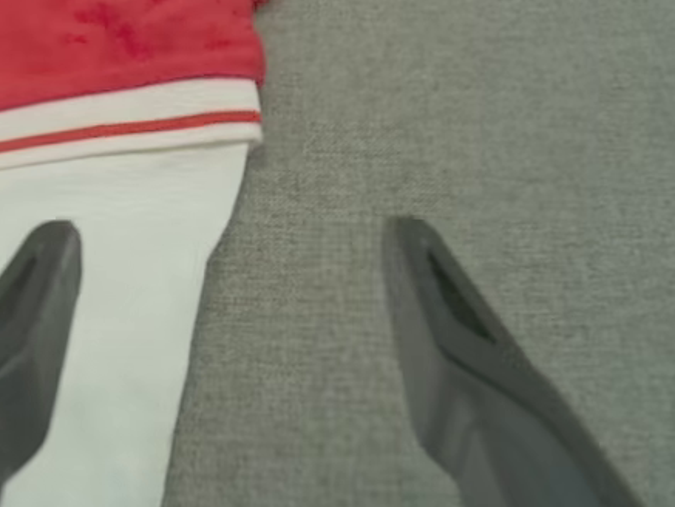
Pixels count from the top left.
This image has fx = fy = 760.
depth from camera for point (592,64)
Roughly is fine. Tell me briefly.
Seen from the camera, point (592,64) lies at a depth of 0.22 m.
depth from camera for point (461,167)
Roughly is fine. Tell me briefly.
Seen from the camera, point (461,167) lies at a depth of 0.19 m.
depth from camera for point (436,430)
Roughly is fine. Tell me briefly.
Seen from the camera, point (436,430) lies at a depth of 0.09 m.
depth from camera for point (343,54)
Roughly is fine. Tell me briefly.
Seen from the camera, point (343,54) lies at a depth of 0.21 m.
